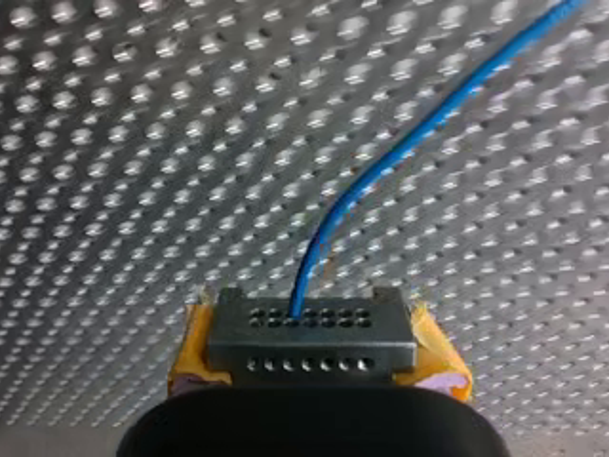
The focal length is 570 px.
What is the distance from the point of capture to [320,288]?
342mm

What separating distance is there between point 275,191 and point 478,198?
103 mm

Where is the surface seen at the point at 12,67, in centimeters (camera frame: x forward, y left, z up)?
(26.6, 13.4, 7.4)

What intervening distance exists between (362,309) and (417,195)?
0.181m

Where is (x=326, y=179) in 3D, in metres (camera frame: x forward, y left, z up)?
(0.290, -0.011, 0.025)

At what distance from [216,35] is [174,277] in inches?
6.18

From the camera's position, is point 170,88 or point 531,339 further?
point 531,339

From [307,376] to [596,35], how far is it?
0.645 feet

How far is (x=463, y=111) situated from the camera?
0.843 feet

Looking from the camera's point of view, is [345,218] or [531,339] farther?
[531,339]

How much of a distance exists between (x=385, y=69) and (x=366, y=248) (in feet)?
0.344

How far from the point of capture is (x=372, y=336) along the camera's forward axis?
4.29 inches

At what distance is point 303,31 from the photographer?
9.50 inches

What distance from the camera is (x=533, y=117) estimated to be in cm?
25.6

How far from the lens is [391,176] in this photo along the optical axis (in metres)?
0.284

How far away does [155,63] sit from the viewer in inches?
10.16

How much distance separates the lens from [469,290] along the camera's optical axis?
0.329m

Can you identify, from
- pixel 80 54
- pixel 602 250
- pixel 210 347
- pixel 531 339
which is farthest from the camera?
pixel 531 339

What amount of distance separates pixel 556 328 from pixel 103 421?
360 mm

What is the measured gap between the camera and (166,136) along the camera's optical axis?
28.2cm

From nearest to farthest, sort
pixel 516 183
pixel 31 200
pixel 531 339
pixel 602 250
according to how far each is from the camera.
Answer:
pixel 516 183
pixel 602 250
pixel 31 200
pixel 531 339

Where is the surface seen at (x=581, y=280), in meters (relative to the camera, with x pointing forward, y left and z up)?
(0.315, -0.151, -0.029)

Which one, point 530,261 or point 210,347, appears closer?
point 210,347
